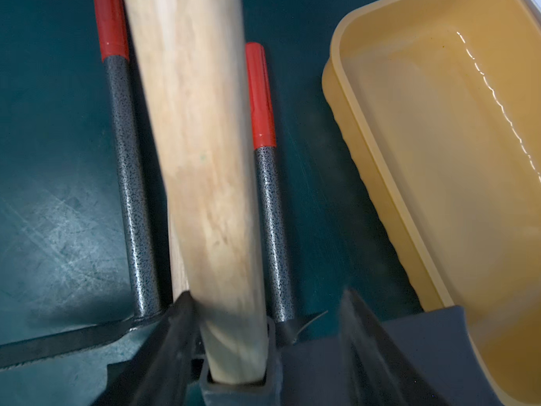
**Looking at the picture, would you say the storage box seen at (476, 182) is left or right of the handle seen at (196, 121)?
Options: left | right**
right

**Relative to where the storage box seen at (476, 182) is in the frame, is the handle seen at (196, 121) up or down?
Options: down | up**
up

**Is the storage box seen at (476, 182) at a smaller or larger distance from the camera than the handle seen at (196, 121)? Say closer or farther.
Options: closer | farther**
farther

